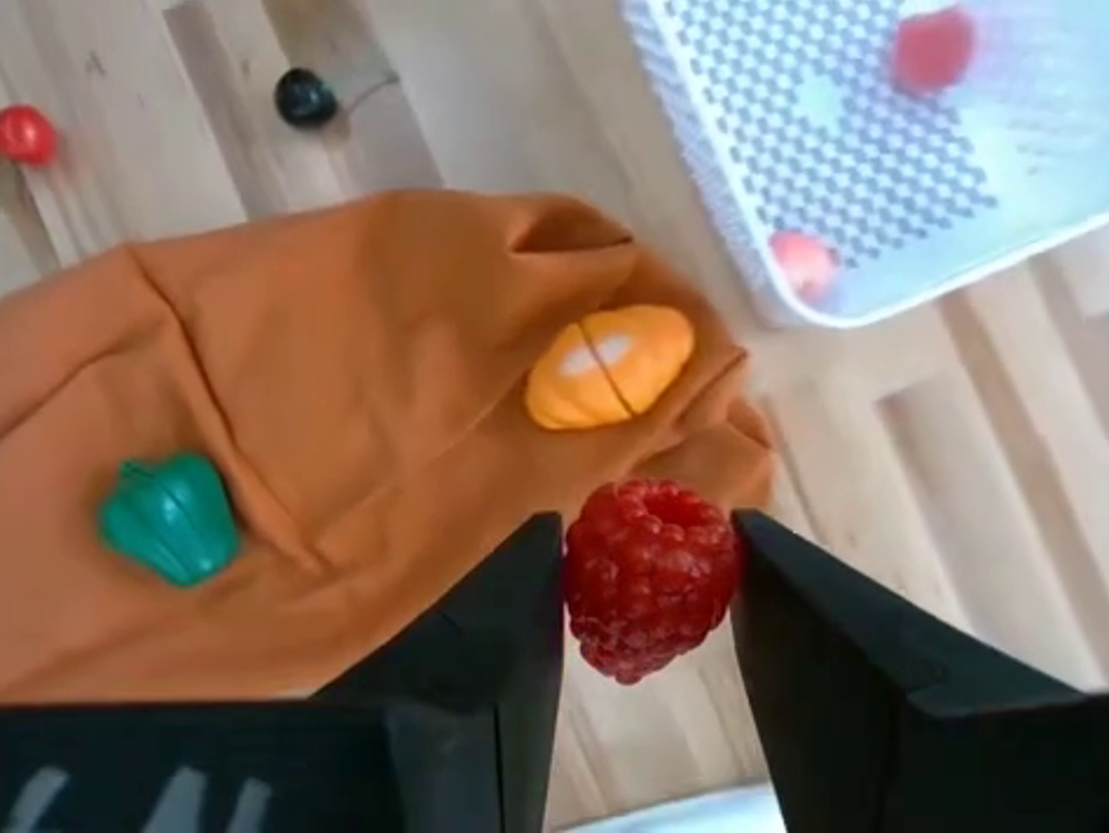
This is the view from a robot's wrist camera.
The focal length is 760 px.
In a depth map from this camera where larger values mean farther, would the raspberry at (653, 560) have a larger value than the red cherry at (24, 139)? Return JSON.
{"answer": "no"}
Of the red cherry at (24, 139) and the raspberry at (653, 560), how many sit further right in the photo than the raspberry at (653, 560): one or none? Return JSON.
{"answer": "none"}
If the image is rotated 180 degrees, which side of the raspberry at (653, 560) does the red cherry at (24, 139) end up on: left or right? Return JSON.
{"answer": "right"}
